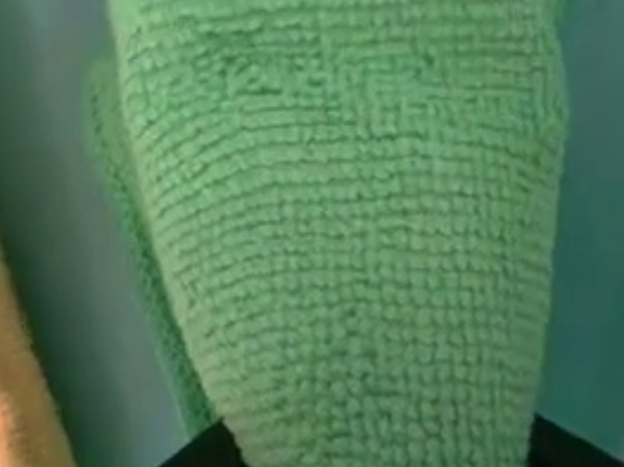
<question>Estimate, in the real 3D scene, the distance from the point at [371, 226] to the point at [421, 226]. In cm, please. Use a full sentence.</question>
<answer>From the point at [371, 226] to the point at [421, 226] it is 0.5 cm.</answer>
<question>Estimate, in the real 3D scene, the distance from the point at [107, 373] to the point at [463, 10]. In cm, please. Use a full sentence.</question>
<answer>From the point at [107, 373] to the point at [463, 10] it is 8.6 cm.</answer>
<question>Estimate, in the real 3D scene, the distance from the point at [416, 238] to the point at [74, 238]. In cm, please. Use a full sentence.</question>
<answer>From the point at [416, 238] to the point at [74, 238] it is 7.0 cm.</answer>
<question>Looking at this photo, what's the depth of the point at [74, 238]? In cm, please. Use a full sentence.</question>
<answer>The camera is separated from the point at [74, 238] by 13.0 cm.</answer>
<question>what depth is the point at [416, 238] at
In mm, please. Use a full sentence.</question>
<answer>Looking through the camera, the point at [416, 238] is about 82 mm away.</answer>
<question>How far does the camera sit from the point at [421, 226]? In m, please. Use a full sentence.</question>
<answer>The depth of the point at [421, 226] is 0.082 m.</answer>
